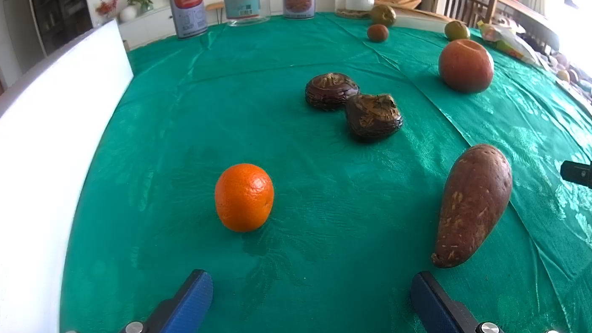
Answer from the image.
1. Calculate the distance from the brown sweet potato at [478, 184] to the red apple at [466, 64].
about 18.2 centimeters
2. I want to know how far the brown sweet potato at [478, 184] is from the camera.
about 10.9 centimeters
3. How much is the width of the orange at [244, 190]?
about 2.8 centimeters
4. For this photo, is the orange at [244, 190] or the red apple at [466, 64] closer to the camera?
the orange
